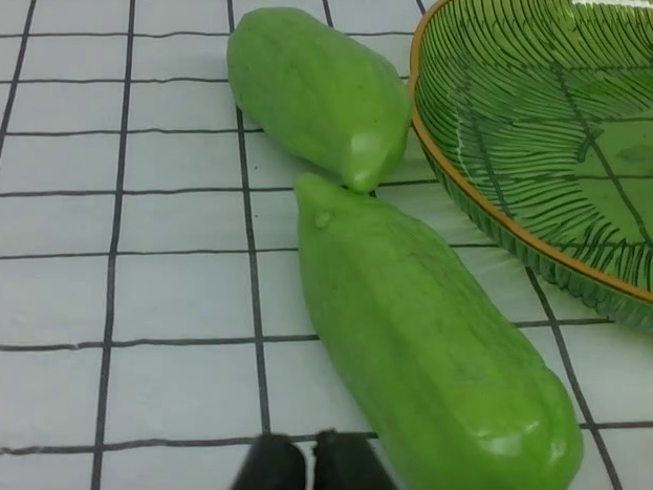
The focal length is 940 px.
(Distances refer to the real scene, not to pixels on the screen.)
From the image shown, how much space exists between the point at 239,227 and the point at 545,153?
130 millimetres

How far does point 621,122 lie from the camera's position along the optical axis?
15.93 inches

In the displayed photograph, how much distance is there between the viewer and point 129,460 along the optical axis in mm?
261

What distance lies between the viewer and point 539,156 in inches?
15.05

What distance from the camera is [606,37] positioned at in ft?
1.43

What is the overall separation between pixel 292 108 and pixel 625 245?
128 mm

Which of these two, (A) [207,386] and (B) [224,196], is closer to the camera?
(A) [207,386]

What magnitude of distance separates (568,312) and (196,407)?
0.418 ft

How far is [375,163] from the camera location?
306 mm

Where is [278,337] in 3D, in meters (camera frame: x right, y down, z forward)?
(-0.015, 0.029, 0.299)

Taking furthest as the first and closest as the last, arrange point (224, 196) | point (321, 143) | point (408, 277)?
point (224, 196) → point (321, 143) → point (408, 277)

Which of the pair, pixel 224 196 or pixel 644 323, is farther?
pixel 224 196

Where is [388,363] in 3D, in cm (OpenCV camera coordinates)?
(1.6, 3.1, 24.9)

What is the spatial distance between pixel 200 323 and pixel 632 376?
13.6 cm

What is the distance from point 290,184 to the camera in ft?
1.19

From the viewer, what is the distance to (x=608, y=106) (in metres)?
0.41

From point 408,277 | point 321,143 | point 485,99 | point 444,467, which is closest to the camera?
point 444,467

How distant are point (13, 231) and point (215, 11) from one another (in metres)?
0.18

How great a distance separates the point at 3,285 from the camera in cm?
30.9

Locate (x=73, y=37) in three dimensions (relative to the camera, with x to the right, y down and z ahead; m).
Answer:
(-0.117, -0.096, 0.437)

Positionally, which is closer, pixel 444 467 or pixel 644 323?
pixel 444 467

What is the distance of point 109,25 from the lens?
0.45 metres

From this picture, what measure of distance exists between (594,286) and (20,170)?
8.39 inches
